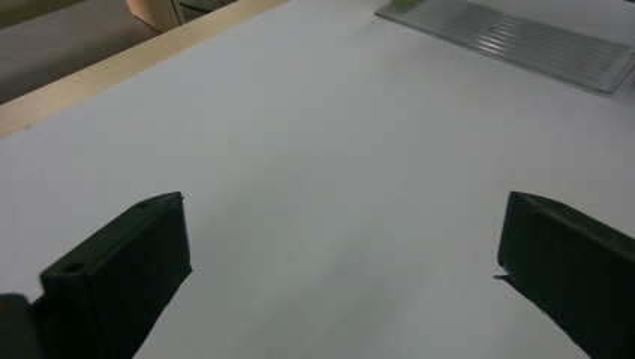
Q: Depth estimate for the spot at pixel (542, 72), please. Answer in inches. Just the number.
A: 12.1
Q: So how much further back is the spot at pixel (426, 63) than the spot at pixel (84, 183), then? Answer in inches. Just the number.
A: 3.3
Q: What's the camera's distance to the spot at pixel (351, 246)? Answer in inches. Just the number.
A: 8.0
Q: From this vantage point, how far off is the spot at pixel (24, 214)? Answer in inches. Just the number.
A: 8.8
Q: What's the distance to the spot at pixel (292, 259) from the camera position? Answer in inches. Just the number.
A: 7.9
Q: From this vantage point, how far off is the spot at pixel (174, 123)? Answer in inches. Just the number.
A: 11.0
